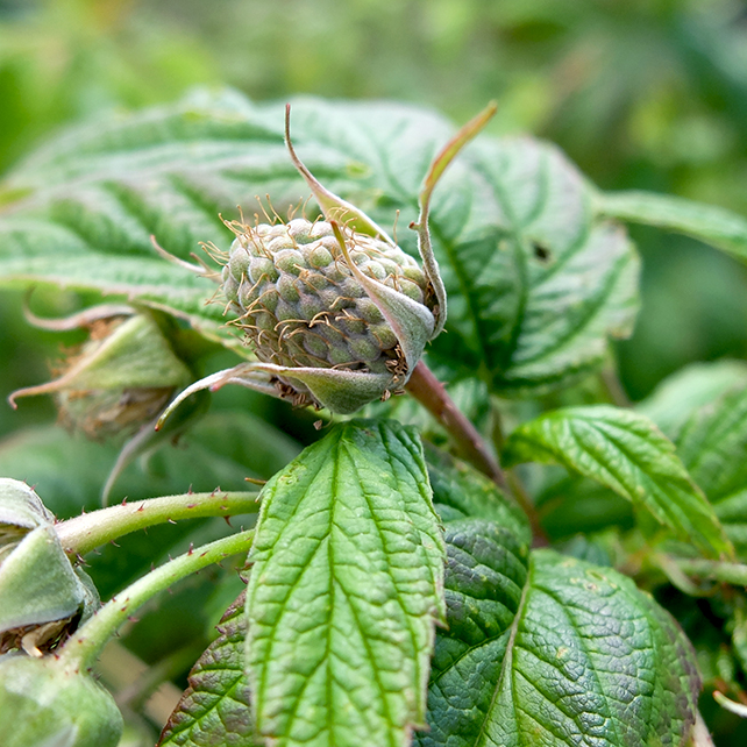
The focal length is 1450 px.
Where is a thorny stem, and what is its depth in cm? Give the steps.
Pixel: (148, 517)
Endpoints: (57, 533), (257, 493)
Apparent span = sqrt((257 - 57)^2 + (533 - 493)^2) = 204 px
Physical span ≈ 1.2 cm
Depth = focal length * physical span / apparent span = 1450 * 1.2 / 204 = 8.5 cm
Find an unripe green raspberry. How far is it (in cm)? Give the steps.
Pixel: (333, 298)
Endpoints: (161, 421), (493, 109)
Apparent span = sqrt((493 - 161)^2 + (421 - 109)^2) = 456 px
Physical span ≈ 2.6 cm
Depth = focal length * physical span / apparent span = 1450 * 2.6 / 456 = 8.3 cm
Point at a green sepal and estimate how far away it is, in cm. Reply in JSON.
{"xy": [25, 593], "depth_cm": 8.1}
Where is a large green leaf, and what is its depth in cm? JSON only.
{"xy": [361, 155], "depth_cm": 11.1}
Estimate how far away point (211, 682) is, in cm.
8.5
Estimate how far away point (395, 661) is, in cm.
7.8
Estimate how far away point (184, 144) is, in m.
0.12
